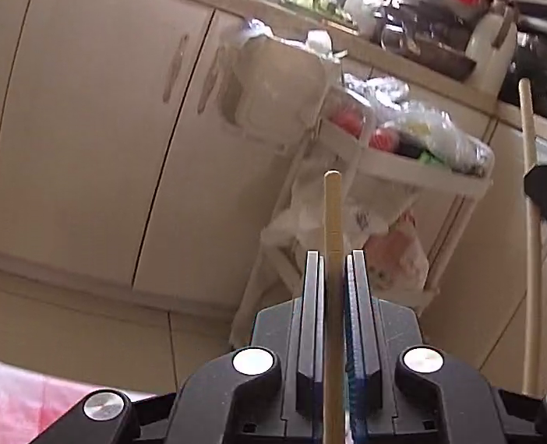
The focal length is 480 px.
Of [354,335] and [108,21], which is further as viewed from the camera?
[108,21]

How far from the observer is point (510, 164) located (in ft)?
3.396

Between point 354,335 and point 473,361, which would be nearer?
point 354,335

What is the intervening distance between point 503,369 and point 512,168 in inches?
18.59

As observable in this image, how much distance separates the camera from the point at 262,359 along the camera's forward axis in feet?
0.277

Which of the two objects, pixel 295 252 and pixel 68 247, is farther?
pixel 68 247

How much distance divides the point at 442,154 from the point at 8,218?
3.048 ft

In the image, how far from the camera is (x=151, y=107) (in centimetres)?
93.3

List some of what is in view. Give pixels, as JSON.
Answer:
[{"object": "pale wooden chopstick", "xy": [332, 231]}]

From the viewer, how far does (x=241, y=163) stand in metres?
1.021

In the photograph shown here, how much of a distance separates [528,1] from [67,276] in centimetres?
151.1

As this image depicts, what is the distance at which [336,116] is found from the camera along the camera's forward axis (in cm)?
84.6

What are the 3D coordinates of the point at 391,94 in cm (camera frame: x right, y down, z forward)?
(20.5, -22.0, 79.8)

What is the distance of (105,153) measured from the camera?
0.957m

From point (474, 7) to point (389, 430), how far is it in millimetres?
1379

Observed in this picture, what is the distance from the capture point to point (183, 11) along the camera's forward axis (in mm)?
857

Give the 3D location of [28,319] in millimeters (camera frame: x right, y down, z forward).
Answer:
(-553, 237, 972)

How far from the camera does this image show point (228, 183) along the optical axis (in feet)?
3.400
